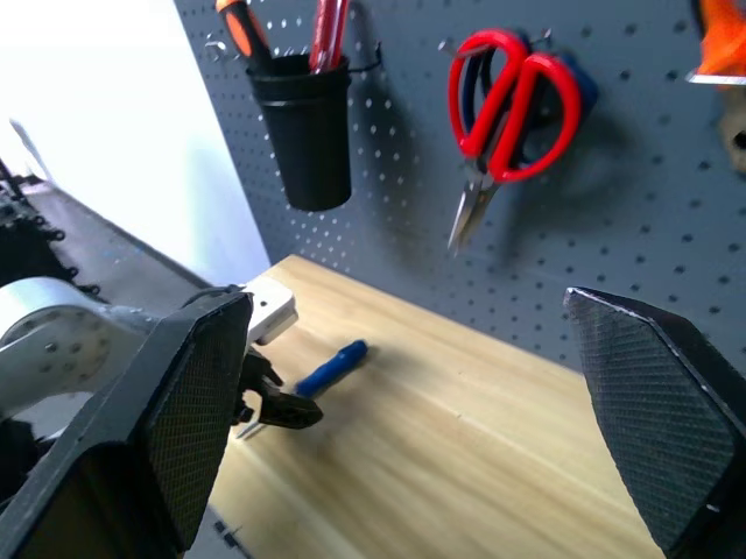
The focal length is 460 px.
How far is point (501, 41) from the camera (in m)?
0.266
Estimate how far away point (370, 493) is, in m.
0.355
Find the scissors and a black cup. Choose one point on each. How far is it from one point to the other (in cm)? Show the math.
Scissors: pixel (491, 136), depth ≈ 29.8 cm
Black cup: pixel (304, 104), depth ≈ 34.7 cm
Difference in the image plane ≈ 13.5 cm
Depth difference = 34.7 - 29.8 = 4.9 cm
Straight-line distance = sqrt(difference in the image plane^2 + depth difference^2) = sqrt(13.5^2 + 4.9^2) = 14.4 cm
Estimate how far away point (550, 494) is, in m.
0.322
